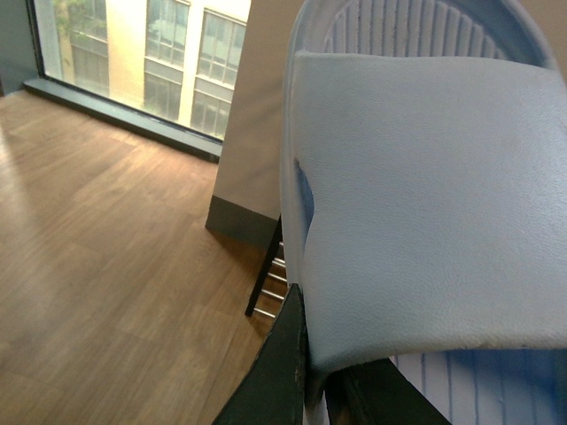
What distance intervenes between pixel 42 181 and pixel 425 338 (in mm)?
1080

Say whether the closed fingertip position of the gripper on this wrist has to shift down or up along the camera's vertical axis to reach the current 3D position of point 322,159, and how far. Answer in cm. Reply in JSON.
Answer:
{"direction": "up", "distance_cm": 3.7}

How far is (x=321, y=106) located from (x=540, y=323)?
0.070 meters

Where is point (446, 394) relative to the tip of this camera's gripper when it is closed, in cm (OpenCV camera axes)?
(4.7, 3.7, 1.7)

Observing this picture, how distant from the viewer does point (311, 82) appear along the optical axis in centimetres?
10.2

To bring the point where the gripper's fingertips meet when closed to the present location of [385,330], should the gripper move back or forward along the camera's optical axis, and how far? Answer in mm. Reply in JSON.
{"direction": "back", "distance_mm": 36}

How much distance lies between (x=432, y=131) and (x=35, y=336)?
74.0 cm

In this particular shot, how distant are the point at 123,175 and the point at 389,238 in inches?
42.24

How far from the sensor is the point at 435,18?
138 mm

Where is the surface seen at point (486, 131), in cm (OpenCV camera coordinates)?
(4.8, -2.0, 8.3)

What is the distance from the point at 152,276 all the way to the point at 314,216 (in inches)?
29.61

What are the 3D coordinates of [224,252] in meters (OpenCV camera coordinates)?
(-0.147, 0.090, 0.880)

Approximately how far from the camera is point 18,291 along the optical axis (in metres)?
0.663

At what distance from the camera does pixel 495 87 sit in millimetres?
92

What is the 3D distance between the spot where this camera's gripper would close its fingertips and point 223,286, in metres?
0.720

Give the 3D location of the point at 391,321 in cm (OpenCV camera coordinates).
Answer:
(2.0, 1.9, 6.4)

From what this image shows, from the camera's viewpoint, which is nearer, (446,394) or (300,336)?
(300,336)

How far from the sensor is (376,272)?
6.9cm

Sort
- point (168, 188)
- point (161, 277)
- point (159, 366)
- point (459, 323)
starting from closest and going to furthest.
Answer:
point (459, 323)
point (159, 366)
point (161, 277)
point (168, 188)

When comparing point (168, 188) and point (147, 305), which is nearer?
point (147, 305)

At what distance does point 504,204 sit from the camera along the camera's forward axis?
0.073 m

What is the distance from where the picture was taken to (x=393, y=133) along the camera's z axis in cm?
8.4

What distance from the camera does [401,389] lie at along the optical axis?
61mm

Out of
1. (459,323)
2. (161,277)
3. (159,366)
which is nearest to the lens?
(459,323)

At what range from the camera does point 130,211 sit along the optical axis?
0.912 m
